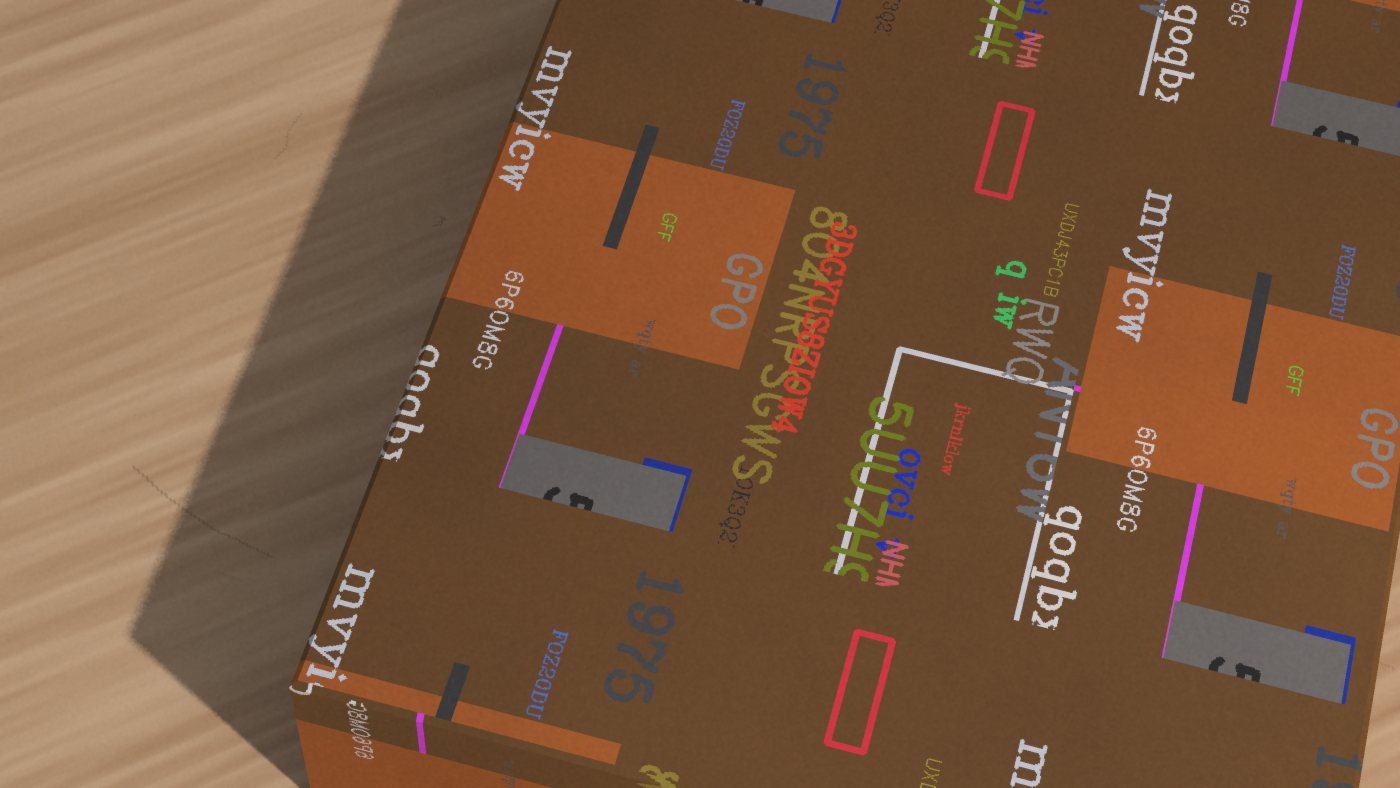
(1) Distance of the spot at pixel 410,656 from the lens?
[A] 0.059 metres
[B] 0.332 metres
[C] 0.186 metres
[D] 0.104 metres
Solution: [B] 0.332 metres
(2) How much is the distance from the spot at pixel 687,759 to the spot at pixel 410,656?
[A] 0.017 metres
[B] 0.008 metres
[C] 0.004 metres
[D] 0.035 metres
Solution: [D] 0.035 metres
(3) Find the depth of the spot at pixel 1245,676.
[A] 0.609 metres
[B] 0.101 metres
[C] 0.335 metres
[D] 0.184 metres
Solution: [C] 0.335 metres
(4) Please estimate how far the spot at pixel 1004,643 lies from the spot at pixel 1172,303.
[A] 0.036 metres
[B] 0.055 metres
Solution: [B] 0.055 metres
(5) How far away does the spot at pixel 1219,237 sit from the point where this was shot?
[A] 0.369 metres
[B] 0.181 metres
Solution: [A] 0.369 metres
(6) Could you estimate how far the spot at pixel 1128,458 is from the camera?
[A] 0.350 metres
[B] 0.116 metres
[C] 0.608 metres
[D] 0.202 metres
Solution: [A] 0.350 metres
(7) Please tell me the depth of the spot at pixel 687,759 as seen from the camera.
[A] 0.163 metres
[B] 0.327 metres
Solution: [B] 0.327 metres
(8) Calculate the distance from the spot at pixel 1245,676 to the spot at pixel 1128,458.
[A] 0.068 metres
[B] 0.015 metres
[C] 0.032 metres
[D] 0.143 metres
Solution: [C] 0.032 metres
